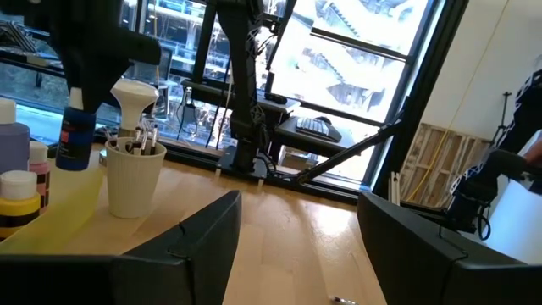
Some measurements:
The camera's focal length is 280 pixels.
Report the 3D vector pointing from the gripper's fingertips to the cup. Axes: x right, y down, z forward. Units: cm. (-20.9, 0.2, 27.4)
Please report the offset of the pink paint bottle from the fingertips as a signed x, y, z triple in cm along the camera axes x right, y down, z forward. (-30.1, -2.8, 22.5)
